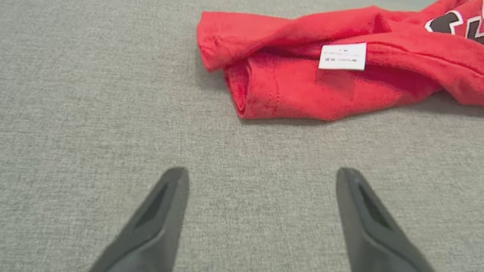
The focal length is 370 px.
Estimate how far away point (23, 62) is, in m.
0.228
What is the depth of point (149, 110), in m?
0.212
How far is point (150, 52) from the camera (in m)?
0.253
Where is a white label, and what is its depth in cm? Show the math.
Position in the image: (343, 58)
Opposite edges: (320, 55), (365, 56)
Apparent size = √((365 − 320)² + (56 − 55)²) = 45 px
Real size ≈ 2.6 cm
Distance = focal length × real size ÷ apparent size = 370 × 2.6 ÷ 45 = 21.4 cm
